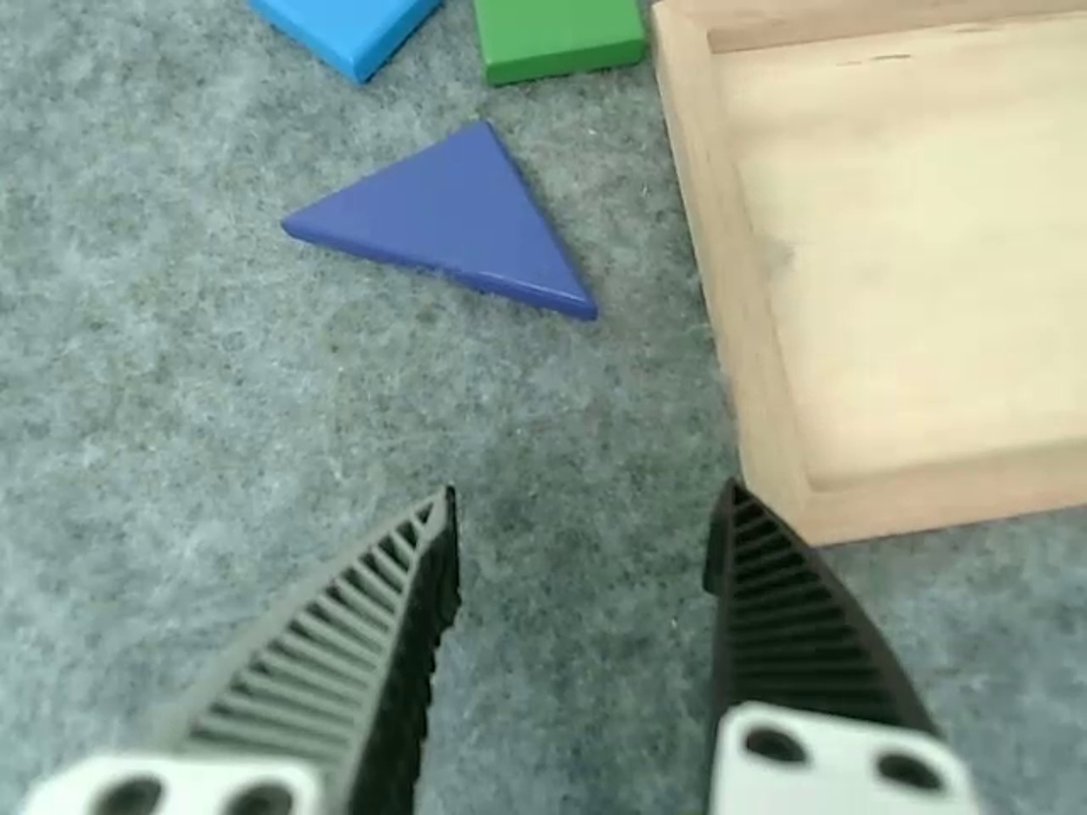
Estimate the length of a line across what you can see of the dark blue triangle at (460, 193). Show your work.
True span: about 2.8 cm
Opposite edges: (438, 272), (481, 121)
Span in pixels = sqrt((481 - 438)^2 + (272 - 121)^2) = 157 px
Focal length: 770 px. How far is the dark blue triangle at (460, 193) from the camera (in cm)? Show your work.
Depth = focal length * true span / span in pixels = 770 * 2.8 / 157 = 13.7 cm
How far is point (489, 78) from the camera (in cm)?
13.8
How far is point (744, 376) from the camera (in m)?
0.120
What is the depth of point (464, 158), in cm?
13.1
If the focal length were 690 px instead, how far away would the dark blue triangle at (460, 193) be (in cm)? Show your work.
Depth = focal length * true span / span in pixels = 690 * 2.8 / 157 = 12.3 cm
